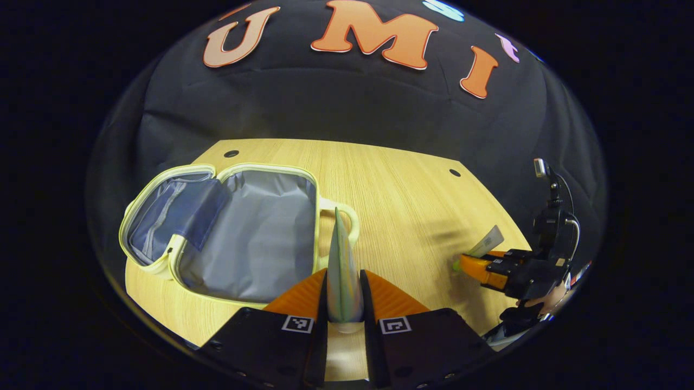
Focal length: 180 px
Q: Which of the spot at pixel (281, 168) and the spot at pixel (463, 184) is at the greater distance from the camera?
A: spot at pixel (463, 184)
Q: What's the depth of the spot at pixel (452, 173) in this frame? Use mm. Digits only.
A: 642
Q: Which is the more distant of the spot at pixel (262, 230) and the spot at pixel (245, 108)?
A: spot at pixel (245, 108)
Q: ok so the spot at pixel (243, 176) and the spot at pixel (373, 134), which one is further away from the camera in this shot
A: spot at pixel (373, 134)
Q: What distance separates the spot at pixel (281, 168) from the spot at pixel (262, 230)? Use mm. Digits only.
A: 160
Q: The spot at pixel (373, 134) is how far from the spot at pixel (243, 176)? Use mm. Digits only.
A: 513
